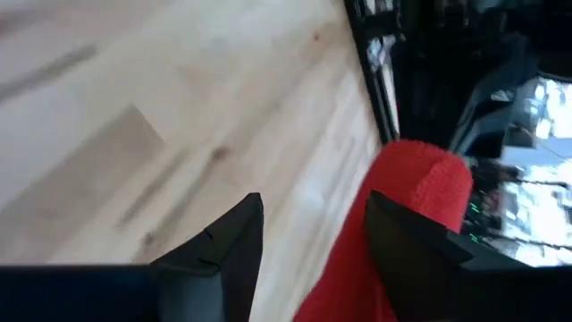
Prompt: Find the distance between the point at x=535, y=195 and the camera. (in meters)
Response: 3.577 m.

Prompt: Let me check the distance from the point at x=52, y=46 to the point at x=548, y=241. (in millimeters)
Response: 4873 mm.

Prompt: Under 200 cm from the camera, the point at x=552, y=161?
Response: No.

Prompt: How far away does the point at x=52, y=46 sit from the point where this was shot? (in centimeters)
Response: 19.2 cm.

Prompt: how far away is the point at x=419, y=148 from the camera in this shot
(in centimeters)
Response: 12.6 cm.

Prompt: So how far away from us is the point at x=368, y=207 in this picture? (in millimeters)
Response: 98 mm.

